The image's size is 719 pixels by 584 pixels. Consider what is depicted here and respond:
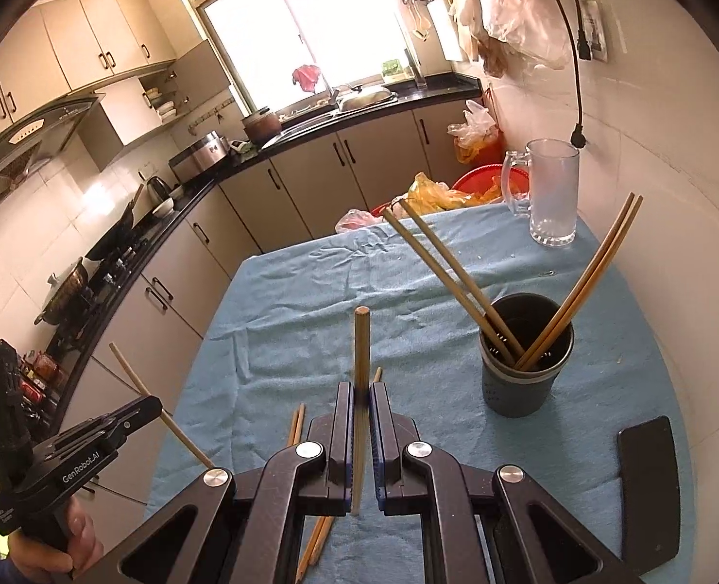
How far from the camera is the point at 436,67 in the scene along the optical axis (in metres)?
1.331

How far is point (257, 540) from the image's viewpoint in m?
0.039

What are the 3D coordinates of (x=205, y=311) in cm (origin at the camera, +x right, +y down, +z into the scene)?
(-71.3, 8.2, 124.7)

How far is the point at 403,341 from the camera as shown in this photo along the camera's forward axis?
360 millimetres

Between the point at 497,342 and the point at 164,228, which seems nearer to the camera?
the point at 497,342

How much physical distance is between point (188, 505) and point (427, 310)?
36.1 cm

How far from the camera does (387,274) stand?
1.505ft

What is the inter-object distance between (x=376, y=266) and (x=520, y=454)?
0.346 metres

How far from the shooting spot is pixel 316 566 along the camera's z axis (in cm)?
19.4

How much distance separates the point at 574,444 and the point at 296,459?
0.916 feet

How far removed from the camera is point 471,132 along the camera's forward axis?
0.980 m

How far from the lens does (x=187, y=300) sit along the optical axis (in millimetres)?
1152

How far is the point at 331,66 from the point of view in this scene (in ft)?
4.754

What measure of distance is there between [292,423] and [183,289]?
107.8cm

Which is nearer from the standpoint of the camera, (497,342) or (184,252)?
(497,342)

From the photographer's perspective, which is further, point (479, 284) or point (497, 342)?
point (479, 284)

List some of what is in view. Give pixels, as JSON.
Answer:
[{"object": "flat black phone", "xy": [647, 487]}, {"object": "dark grey cylindrical utensil holder", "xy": [523, 365]}]

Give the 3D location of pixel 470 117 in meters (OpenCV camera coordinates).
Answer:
(0.425, -0.678, 0.951)
